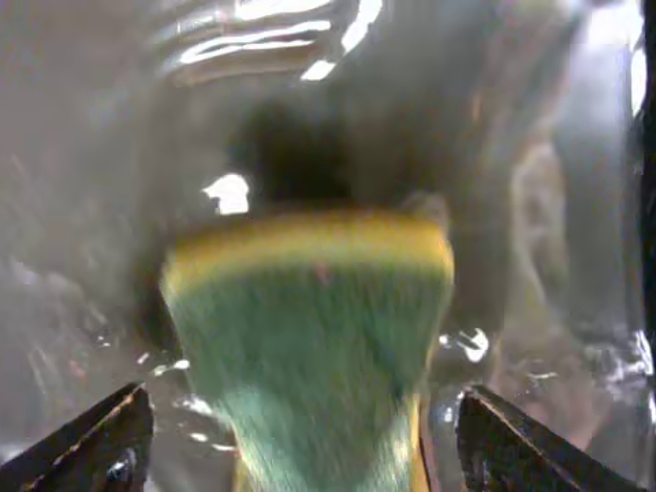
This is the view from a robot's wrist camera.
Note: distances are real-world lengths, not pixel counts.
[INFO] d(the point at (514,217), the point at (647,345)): 5 cm
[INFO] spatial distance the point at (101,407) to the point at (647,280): 12 cm
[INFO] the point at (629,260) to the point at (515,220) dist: 3 cm
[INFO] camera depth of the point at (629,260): 11 cm
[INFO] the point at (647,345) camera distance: 11 cm
